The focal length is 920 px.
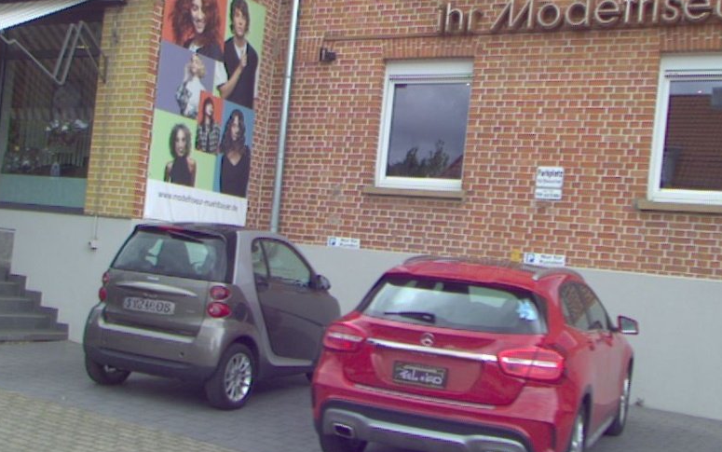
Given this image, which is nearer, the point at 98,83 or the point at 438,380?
the point at 438,380

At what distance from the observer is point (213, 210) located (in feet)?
39.5

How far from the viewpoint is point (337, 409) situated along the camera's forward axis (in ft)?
19.3

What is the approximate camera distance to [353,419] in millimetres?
5823

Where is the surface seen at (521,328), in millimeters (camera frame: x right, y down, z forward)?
(998, 620, 5728)

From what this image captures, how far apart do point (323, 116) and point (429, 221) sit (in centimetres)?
215

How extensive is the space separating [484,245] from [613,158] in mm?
1803

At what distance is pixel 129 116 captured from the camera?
11006mm

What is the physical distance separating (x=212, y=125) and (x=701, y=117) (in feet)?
25.4

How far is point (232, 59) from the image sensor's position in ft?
40.0

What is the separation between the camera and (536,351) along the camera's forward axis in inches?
220

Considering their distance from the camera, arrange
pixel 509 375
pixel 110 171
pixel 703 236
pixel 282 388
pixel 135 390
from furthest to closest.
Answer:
pixel 110 171 > pixel 703 236 > pixel 282 388 > pixel 135 390 > pixel 509 375

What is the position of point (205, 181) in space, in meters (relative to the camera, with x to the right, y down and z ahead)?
(-2.00, -0.54, 11.86)

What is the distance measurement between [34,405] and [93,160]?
14.5 ft

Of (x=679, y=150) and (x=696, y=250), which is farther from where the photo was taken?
(x=679, y=150)

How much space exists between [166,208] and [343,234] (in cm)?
240

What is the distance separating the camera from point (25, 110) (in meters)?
14.8

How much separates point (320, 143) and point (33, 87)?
428 cm

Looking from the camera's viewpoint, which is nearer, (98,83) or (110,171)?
(110,171)

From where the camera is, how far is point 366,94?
12.3 m

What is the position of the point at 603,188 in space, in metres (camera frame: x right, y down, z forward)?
(2.78, -0.40, 10.65)

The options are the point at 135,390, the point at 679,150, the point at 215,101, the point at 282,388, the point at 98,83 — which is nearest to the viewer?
the point at 135,390

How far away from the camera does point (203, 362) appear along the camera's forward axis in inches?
302
